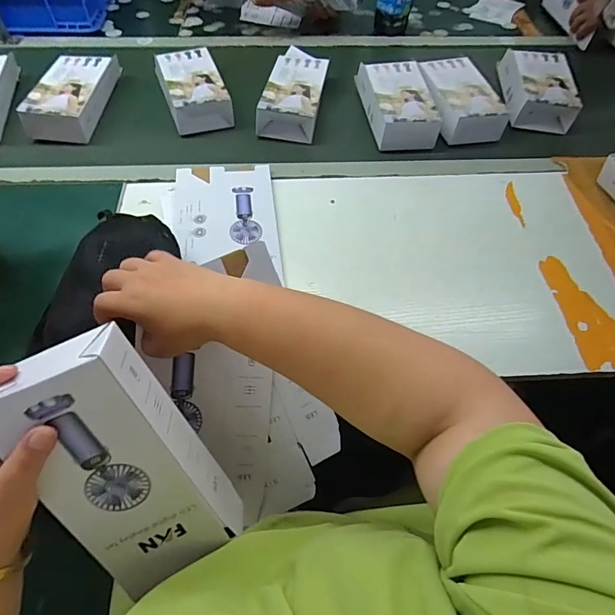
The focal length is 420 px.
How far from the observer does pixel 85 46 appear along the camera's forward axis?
873 mm

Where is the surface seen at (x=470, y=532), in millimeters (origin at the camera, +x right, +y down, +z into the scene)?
(95, 132, 246)

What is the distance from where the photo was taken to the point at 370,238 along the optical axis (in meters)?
0.607

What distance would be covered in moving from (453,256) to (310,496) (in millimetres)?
366

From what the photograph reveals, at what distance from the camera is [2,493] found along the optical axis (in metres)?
0.273

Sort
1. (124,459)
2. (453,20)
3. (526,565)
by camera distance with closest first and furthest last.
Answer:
(526,565) → (124,459) → (453,20)

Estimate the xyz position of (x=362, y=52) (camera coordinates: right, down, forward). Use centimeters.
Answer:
(11.3, -52.2, 86.4)

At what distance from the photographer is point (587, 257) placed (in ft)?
1.873

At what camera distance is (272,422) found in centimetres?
47.6

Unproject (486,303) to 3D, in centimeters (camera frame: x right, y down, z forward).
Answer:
(23.1, -0.5, 54.5)

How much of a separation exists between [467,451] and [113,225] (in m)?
0.463

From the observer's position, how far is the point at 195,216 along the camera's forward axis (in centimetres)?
60.4

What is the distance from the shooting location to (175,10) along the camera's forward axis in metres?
0.981

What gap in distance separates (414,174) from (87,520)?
2.018 feet

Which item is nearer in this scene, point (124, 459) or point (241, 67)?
point (124, 459)

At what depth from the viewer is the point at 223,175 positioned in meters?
0.644

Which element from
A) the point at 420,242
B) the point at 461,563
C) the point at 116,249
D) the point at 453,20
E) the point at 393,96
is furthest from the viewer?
the point at 453,20

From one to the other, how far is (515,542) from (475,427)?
83mm

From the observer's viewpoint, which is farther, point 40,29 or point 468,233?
point 40,29

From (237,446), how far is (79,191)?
45.7cm

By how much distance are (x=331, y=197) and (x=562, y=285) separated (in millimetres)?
342

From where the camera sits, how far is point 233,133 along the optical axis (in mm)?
750

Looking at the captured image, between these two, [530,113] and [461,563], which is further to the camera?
[530,113]
